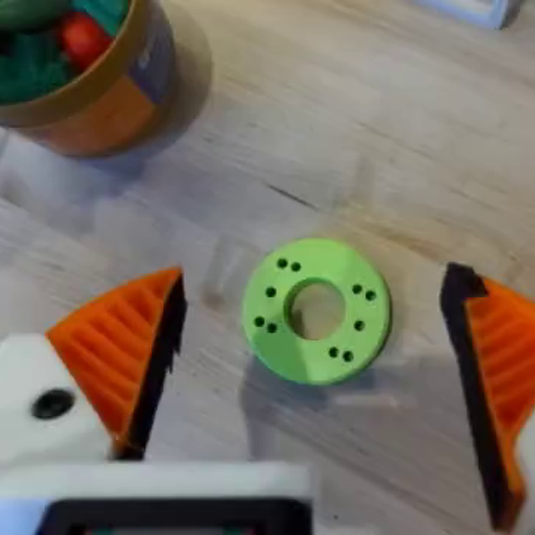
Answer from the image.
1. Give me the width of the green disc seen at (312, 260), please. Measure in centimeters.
About 8.8 centimeters.
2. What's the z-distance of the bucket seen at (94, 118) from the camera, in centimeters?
About 32.1 centimeters.
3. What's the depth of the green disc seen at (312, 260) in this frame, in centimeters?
About 33.0 centimeters.
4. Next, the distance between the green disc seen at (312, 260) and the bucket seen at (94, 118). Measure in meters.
About 0.155 meters.
